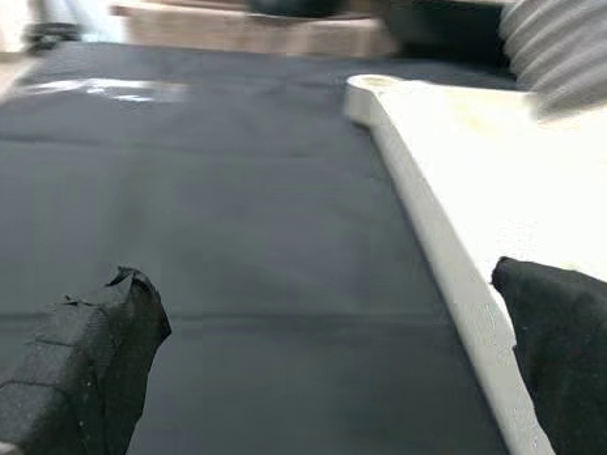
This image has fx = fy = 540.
Okay, point (475, 408) versus point (378, 42): which one's closer to the camera?
point (475, 408)
Check whether the distance from the camera to point (480, 357) is below 40 cm. True or false?
True
Work out which of point (174, 258) and point (174, 124) is closer to the camera.
point (174, 258)
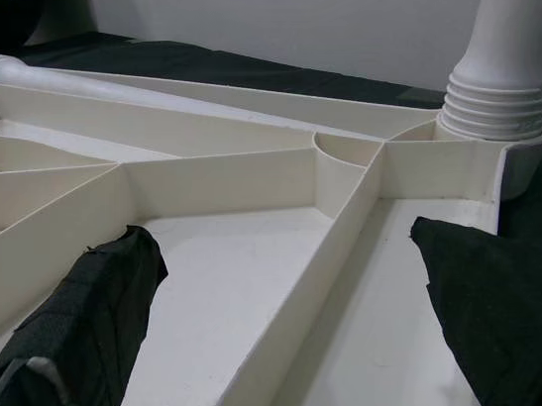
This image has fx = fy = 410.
Okay, point (134, 138) versus point (364, 247): which one's closer to the camera?
point (364, 247)
Check whether the distance from the camera to point (540, 38) is below 14 cm. True or false?
False
Work out which of point (176, 203) and point (539, 372) is closer to the camera.
point (539, 372)
